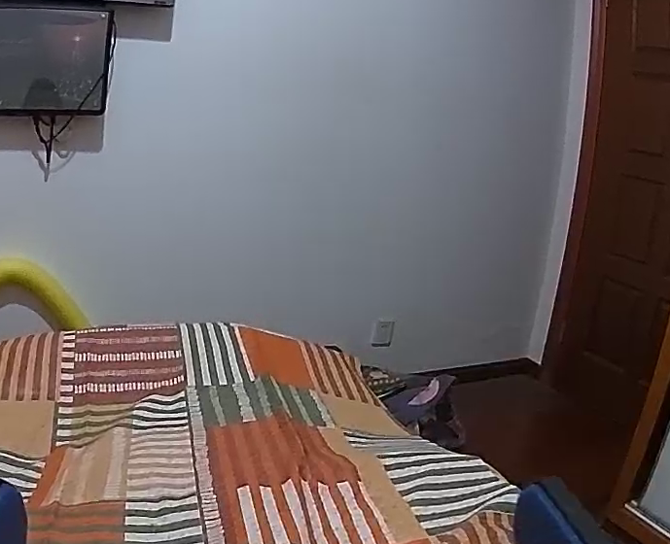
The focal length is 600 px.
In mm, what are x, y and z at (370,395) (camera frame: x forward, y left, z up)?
(990, -60, -207)

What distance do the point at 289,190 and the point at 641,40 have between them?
1.531 m

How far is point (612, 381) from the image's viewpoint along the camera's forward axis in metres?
2.177

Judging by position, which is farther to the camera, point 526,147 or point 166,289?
point 526,147

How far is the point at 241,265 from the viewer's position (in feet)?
5.991

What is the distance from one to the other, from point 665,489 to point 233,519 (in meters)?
1.359

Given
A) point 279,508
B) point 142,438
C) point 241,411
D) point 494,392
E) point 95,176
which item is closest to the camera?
point 279,508

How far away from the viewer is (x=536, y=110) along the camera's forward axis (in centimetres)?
230.0

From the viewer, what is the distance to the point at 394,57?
1915mm

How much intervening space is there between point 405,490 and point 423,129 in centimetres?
161.1

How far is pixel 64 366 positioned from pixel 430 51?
1633 mm

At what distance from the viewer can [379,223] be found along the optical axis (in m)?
2.046

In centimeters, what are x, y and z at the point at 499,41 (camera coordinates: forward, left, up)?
(212.2, -64.1, 88.6)

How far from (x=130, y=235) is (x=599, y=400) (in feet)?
6.151

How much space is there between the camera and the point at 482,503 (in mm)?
597

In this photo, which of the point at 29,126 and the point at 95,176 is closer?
the point at 29,126

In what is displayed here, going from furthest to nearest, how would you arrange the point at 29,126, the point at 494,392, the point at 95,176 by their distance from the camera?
the point at 494,392
the point at 95,176
the point at 29,126

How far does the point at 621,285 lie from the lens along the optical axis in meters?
2.152

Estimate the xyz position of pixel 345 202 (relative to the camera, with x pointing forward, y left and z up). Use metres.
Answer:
(1.954, -0.037, 0.228)

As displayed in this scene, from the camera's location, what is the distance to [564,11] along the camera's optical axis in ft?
7.444

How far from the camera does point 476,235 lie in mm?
2293

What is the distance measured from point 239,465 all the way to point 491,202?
1.869 m

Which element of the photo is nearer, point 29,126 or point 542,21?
point 29,126
